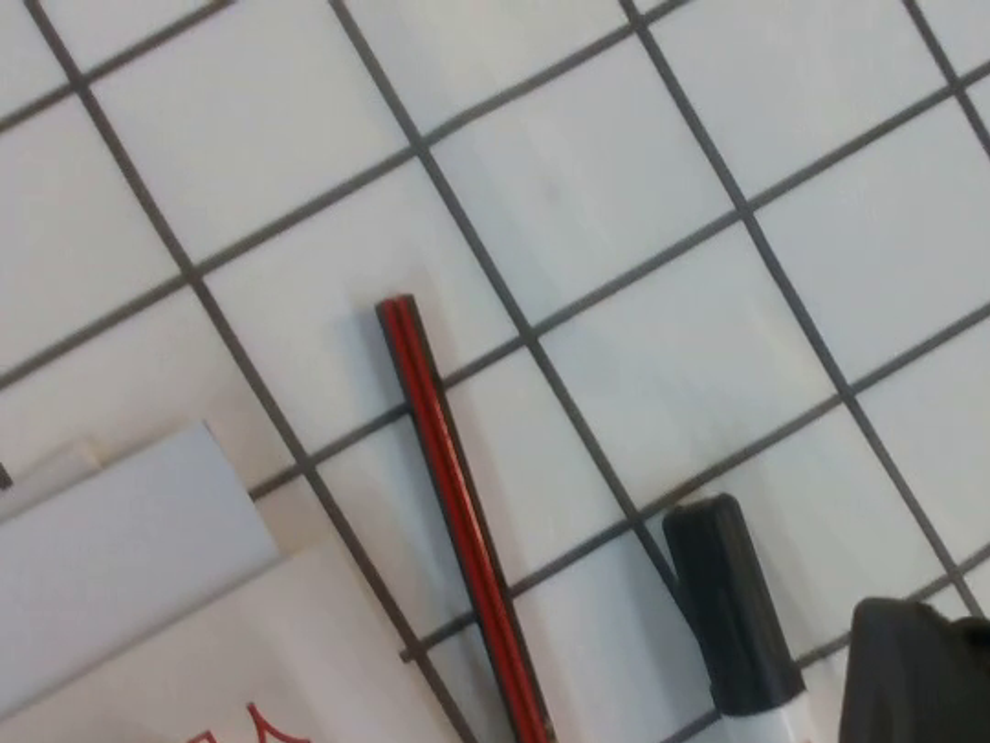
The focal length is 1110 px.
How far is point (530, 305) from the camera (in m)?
0.209
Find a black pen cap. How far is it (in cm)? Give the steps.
Pixel: (723, 595)
Opposite edges: (690, 505), (765, 710)
Size in pixels = √((765 − 690)² + (710 − 505)²) = 218 px
Real size ≈ 3.8 cm
Distance from the camera = focal length × real size / size in pixels = 1110 × 3.8 / 218 = 19.3 cm
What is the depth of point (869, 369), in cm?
21.3
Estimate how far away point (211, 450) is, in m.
0.203
